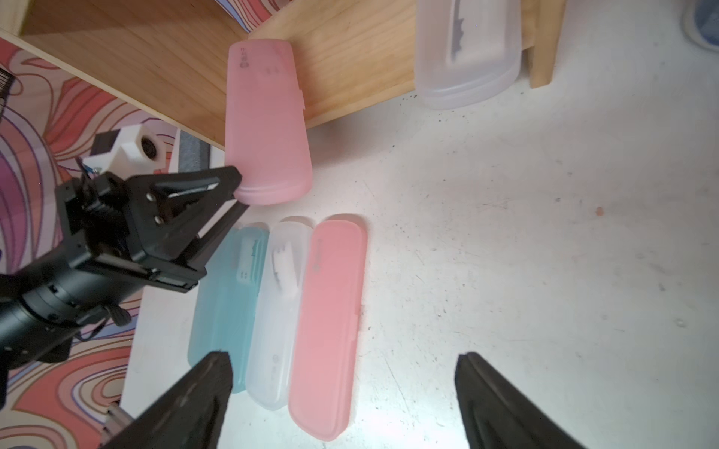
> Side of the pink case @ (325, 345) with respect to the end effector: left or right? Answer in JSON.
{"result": "left"}
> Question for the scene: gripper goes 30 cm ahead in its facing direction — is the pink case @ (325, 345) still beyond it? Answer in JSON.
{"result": false}
